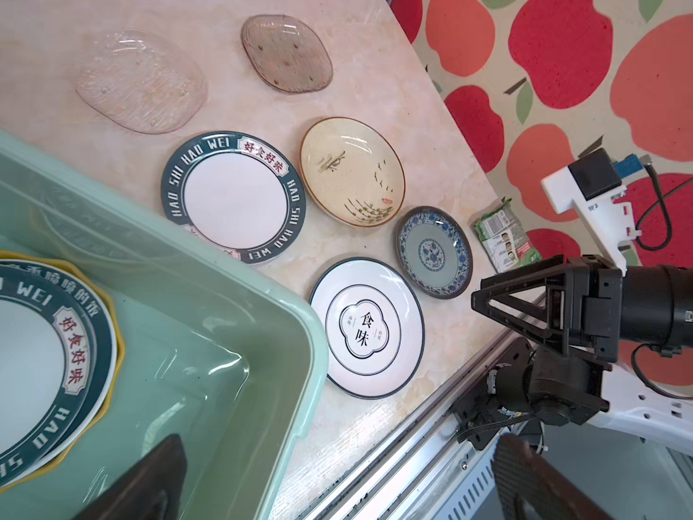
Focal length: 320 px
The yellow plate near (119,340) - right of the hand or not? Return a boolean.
false
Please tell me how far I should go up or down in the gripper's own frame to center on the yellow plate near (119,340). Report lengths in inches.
4.6 in down
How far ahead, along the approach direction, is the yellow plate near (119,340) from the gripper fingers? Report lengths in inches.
7.7 in
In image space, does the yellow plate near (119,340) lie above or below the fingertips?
above
